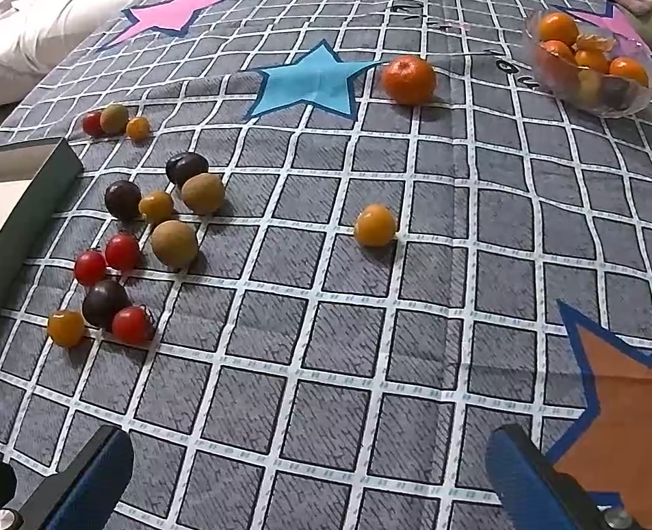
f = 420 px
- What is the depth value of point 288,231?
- roughly 23.8 cm
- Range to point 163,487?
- roughly 16.6 cm
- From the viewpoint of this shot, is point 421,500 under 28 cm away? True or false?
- true
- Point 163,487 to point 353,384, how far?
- roughly 10.3 cm
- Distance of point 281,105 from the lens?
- roughly 31.0 cm
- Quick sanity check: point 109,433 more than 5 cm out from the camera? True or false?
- true
